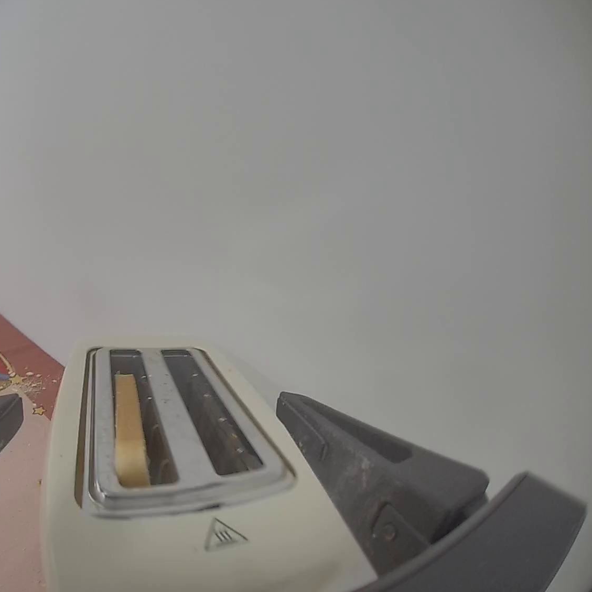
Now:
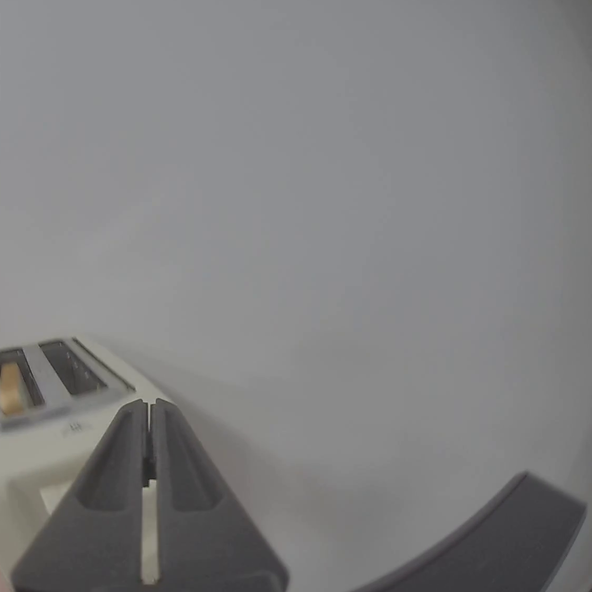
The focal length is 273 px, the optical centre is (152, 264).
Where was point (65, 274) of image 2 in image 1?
[210, 269]
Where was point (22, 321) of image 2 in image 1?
[142, 308]
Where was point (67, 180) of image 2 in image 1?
[234, 154]
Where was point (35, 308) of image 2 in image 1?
[162, 299]
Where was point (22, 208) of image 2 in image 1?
[168, 179]
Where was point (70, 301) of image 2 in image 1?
[210, 303]
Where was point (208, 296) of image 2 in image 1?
[392, 342]
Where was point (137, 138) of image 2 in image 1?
[337, 117]
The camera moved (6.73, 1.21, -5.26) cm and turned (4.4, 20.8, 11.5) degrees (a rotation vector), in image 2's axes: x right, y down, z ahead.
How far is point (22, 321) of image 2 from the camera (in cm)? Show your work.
In image 1: (142, 308)
Lens distortion: too large to triangulate
Depth by eye ≈ 35.4 cm
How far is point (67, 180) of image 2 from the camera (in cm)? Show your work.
In image 1: (234, 154)
Lens distortion: too large to triangulate
Depth by eye ≈ 31.4 cm
